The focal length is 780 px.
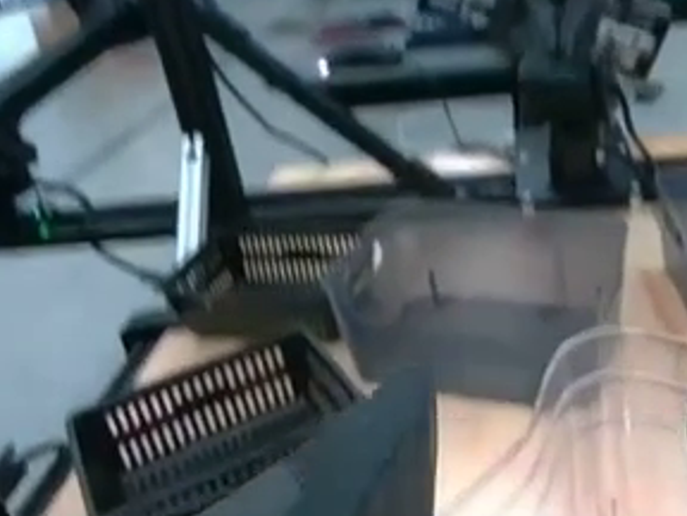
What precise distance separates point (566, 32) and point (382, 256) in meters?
0.25

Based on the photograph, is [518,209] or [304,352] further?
[518,209]

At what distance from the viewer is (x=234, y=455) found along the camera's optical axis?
52.4 centimetres

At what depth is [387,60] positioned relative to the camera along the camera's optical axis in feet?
3.80

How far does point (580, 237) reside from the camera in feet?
2.13

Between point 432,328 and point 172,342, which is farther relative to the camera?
point 172,342

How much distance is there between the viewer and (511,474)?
1.489ft

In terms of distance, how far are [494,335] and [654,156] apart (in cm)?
37.0

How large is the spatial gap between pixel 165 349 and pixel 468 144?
48.9cm

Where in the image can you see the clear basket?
(616, 452)

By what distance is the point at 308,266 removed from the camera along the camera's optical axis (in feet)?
2.46

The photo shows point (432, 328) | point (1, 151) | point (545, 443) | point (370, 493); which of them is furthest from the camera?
point (1, 151)

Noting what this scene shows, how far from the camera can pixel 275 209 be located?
2.834ft

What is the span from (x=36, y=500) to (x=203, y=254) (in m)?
0.26

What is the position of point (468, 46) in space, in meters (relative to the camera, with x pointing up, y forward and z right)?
(0.321, 1.161, 0.193)

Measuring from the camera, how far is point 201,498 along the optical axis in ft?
1.60

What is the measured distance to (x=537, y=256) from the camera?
65.4cm

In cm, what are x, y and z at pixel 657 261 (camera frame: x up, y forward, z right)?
(-0.3, 63.0, 27.0)
